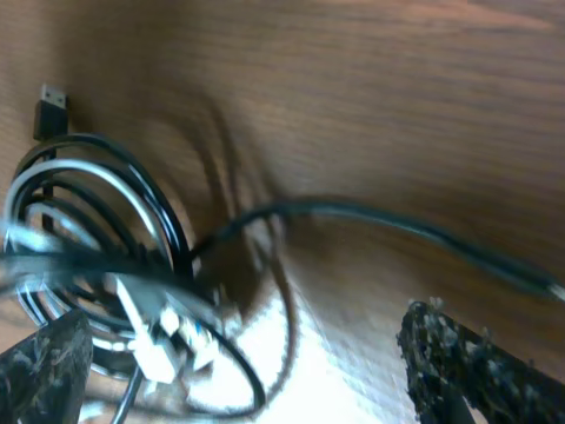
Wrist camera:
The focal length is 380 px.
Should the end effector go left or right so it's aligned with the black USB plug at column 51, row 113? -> left
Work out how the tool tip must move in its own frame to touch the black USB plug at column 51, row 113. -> left 9.4 centimeters, up 3.6 centimeters, forward 12.0 centimeters
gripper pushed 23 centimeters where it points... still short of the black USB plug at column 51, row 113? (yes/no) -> no
